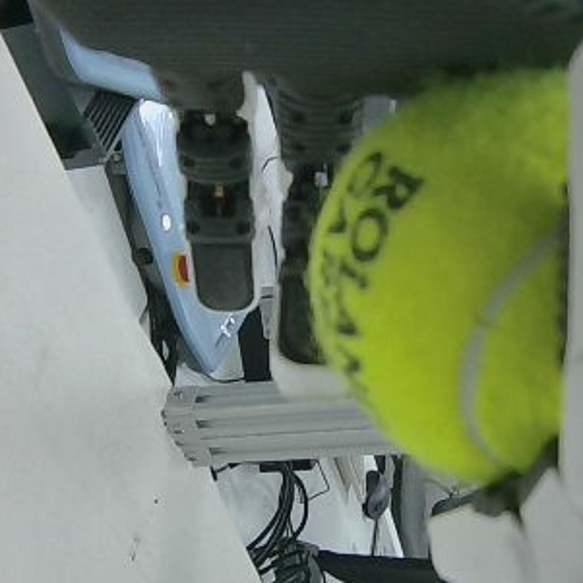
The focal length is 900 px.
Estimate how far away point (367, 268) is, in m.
0.10
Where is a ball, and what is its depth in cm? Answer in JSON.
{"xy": [436, 243], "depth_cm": 9.9}
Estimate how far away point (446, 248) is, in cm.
9.9
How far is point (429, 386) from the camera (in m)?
0.10
